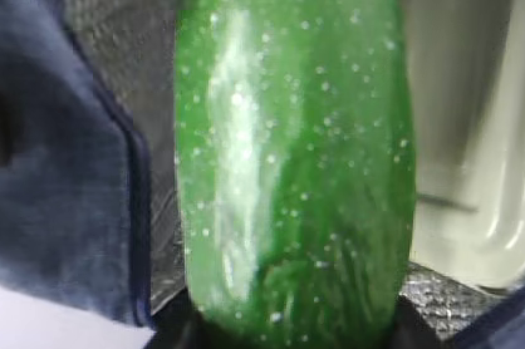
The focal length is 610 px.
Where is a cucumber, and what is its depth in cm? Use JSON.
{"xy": [295, 143], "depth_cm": 9.0}
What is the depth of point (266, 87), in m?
0.090
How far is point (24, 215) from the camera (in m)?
0.169
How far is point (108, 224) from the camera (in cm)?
17.3
